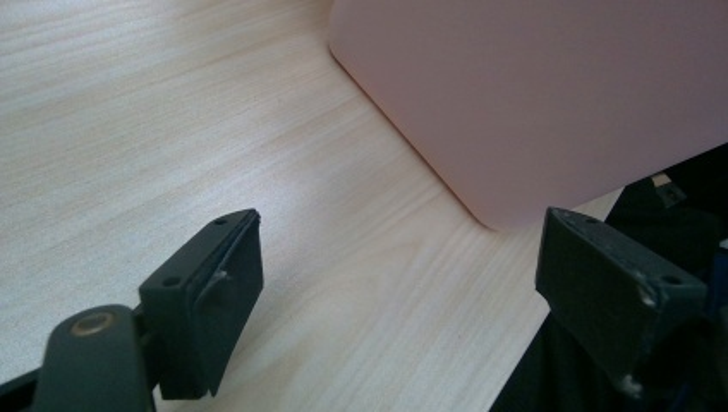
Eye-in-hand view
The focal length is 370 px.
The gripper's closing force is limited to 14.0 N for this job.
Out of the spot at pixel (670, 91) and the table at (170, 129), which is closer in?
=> The spot at pixel (670, 91).
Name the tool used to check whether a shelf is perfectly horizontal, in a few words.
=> A spirit level
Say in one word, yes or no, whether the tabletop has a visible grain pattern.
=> Yes
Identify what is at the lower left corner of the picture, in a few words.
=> A gripper finger
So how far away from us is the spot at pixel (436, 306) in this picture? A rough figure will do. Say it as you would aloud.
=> Seven inches.
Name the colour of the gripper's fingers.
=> Black
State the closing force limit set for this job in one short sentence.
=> The closing force limit is 14.0 N.
